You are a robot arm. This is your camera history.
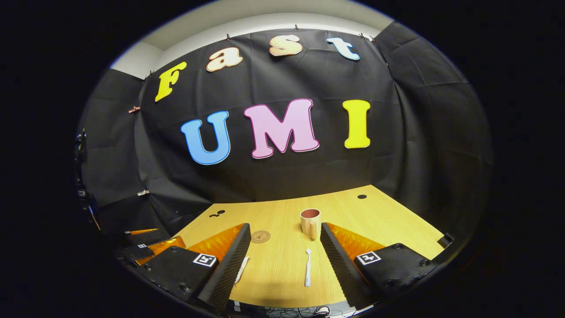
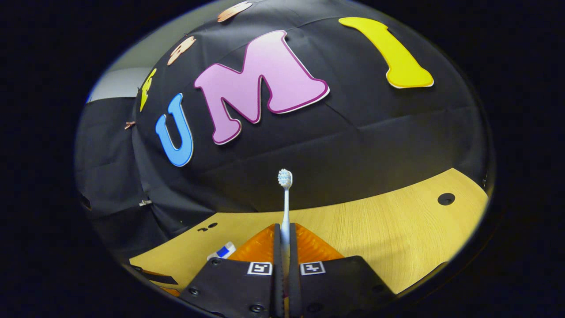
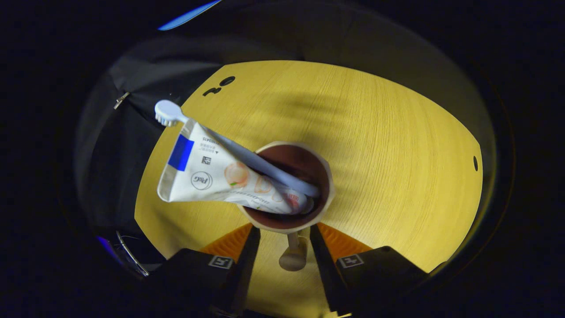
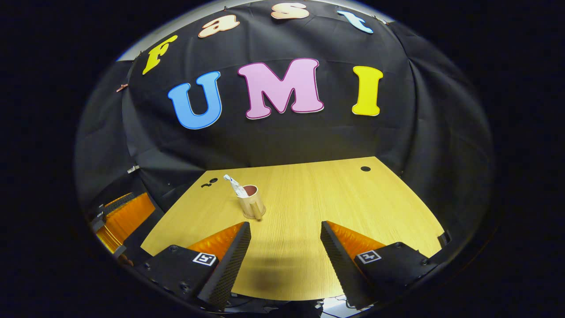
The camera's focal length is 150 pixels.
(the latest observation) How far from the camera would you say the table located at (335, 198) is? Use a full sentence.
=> The z-distance from the camera to the table located at (335, 198) is 48.8 cm.
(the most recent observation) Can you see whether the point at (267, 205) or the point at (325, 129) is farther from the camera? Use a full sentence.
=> Looking at the point at (267, 205) and the point at (325, 129), the one further back is the point at (325, 129).
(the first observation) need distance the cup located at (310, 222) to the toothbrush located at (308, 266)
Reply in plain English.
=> Straight-line distance, the cup located at (310, 222) to the toothbrush located at (308, 266): 18.1 cm.
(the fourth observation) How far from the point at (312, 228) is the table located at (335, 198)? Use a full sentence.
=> The table located at (335, 198) and the point at (312, 228) are 16.5 cm apart.
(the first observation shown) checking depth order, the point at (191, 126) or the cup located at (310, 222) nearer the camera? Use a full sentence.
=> Measured from the camera, the closer of the point at (191, 126) and the cup located at (310, 222) is the cup located at (310, 222).
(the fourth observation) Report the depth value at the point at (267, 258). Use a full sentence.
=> The range from the camera to the point at (267, 258) is 29.8 cm.
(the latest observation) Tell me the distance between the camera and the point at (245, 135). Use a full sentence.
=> Judging by eye, the point at (245, 135) is 67.8 cm from the camera.
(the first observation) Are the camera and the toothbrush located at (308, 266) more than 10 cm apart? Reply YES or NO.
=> YES.
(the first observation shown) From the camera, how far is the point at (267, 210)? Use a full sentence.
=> From the lens, the point at (267, 210) is about 75.2 cm away.
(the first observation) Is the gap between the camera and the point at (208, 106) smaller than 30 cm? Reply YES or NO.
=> NO.
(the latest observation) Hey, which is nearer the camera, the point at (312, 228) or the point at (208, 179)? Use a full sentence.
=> The nearer to the camera, of the point at (312, 228) and the point at (208, 179), is the point at (312, 228).
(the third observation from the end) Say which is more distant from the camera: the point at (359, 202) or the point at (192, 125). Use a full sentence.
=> When the point at (359, 202) and the point at (192, 125) are compared by camera distance, the farther is the point at (192, 125).
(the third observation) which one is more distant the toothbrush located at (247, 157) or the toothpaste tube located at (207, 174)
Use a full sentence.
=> Between the toothbrush located at (247, 157) and the toothpaste tube located at (207, 174), the object deeper in the scene is the toothbrush.
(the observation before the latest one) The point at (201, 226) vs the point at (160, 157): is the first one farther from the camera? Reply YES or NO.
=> NO.
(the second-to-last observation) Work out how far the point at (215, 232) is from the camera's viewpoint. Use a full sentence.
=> The z-distance from the camera to the point at (215, 232) is 21.0 cm.
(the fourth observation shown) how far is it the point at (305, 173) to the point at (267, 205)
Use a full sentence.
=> The point at (267, 205) lies at a distance from the point at (305, 173) of about 28.0 cm.
